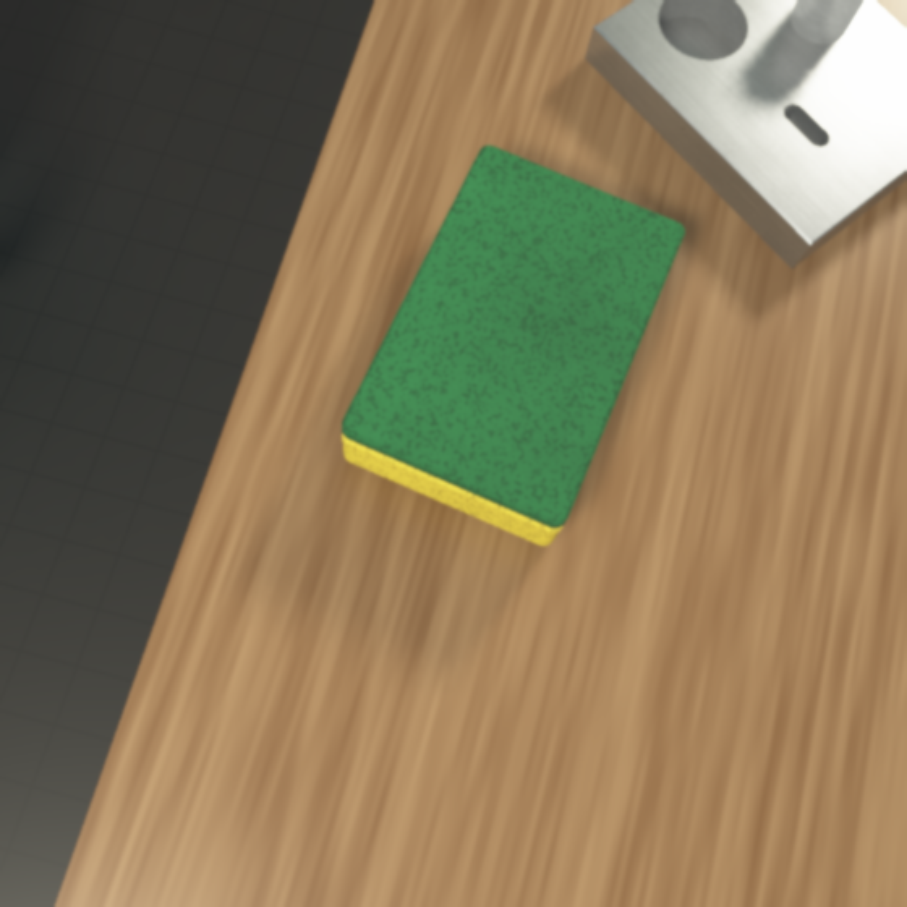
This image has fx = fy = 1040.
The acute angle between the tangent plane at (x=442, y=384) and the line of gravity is 90°.
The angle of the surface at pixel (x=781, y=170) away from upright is 90°.
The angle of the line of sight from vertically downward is 19°.
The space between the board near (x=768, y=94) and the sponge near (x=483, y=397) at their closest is 3.2cm.
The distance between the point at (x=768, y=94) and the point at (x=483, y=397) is 13.9cm.
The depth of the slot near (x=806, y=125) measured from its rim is 0.7cm.
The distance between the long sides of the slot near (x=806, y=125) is 0.7cm.
